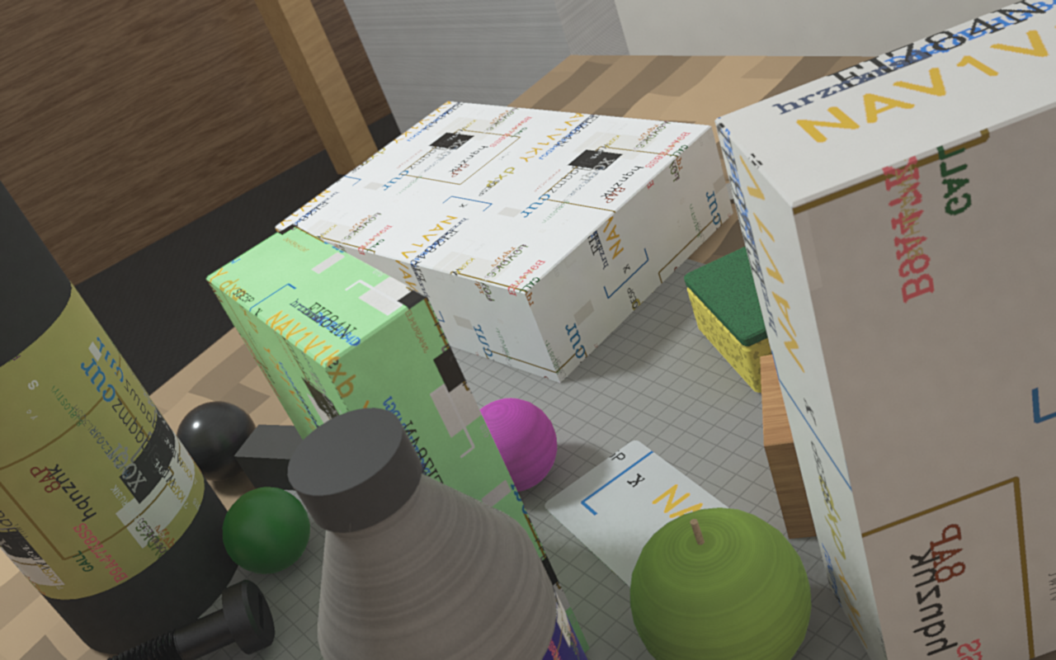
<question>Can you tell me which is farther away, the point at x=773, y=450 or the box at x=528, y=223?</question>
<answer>box at x=528, y=223</answer>
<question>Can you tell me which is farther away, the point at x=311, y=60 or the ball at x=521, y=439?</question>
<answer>point at x=311, y=60</answer>
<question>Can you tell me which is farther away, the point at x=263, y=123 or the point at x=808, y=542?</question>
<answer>point at x=263, y=123</answer>
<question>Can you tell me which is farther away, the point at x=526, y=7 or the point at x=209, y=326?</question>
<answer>point at x=209, y=326</answer>
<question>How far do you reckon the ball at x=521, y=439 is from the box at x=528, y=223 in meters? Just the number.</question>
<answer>0.15</answer>
